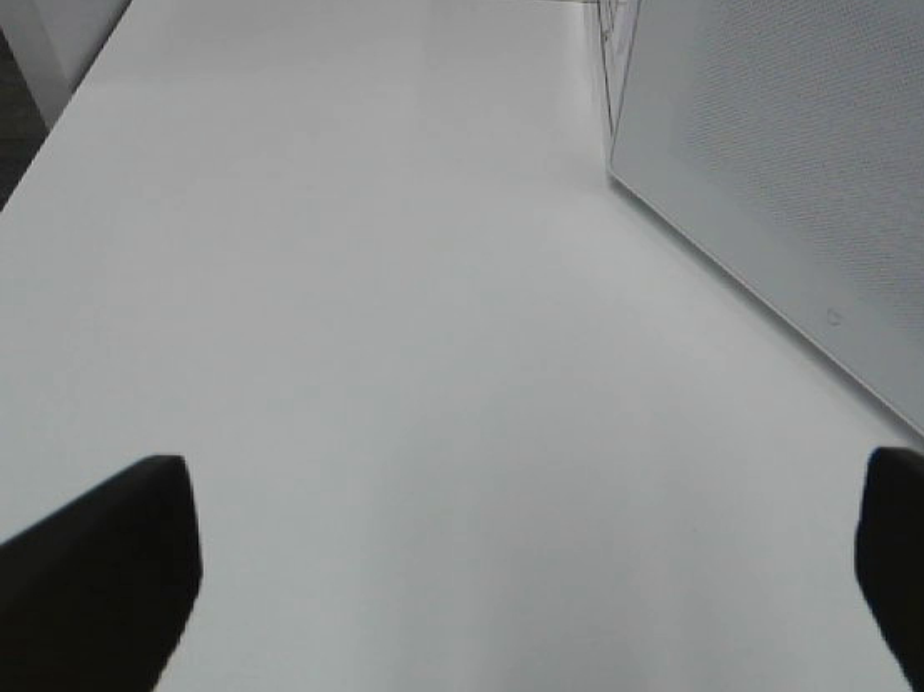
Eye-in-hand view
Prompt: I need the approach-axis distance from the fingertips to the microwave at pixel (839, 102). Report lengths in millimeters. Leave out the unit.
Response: 248

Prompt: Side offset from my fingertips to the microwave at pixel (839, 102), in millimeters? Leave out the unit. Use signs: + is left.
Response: -132

